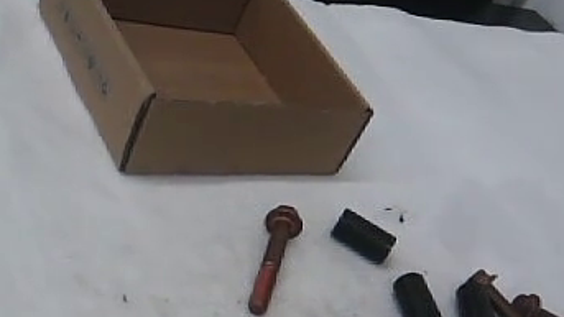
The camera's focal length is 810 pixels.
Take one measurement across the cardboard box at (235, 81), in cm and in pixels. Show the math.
Actual size ≈ 18.6 cm
Endpoints: (54, 43), (373, 111)
Size in pixels = √((373 - 54)² + (111 - 43)²) = 326 px
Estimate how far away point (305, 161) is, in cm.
47.1
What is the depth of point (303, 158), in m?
0.468
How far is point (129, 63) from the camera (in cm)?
39.8
